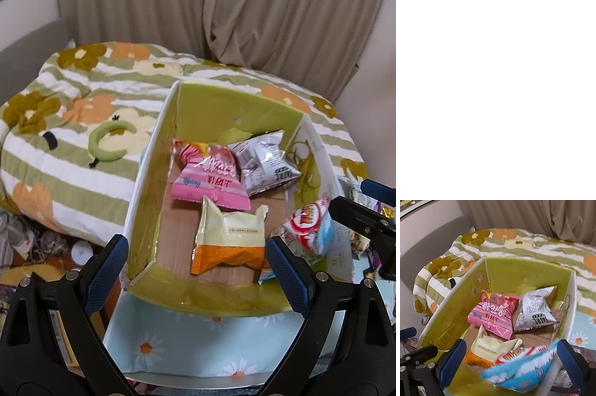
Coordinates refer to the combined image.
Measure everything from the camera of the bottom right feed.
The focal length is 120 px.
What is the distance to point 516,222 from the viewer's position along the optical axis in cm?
114.5

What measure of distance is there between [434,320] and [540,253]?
82.6 centimetres

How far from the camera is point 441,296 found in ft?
2.579

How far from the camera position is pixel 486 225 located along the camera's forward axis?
129.1cm

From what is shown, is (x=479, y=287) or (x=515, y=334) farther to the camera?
(x=479, y=287)

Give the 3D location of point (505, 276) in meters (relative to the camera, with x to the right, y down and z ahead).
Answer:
(0.020, -0.062, 0.329)

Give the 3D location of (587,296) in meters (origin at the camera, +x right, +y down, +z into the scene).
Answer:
(0.475, -0.021, 0.485)

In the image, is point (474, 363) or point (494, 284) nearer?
point (474, 363)

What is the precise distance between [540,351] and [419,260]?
49.42 inches

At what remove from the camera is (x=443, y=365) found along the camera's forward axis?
67mm

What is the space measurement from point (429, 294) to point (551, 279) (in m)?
0.879

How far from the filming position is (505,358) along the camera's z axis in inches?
5.45

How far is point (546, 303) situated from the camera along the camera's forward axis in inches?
9.52

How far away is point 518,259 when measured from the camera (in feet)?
0.918

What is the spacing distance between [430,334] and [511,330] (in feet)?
0.614

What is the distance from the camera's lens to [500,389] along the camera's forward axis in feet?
0.583

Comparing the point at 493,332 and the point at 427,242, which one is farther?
the point at 427,242
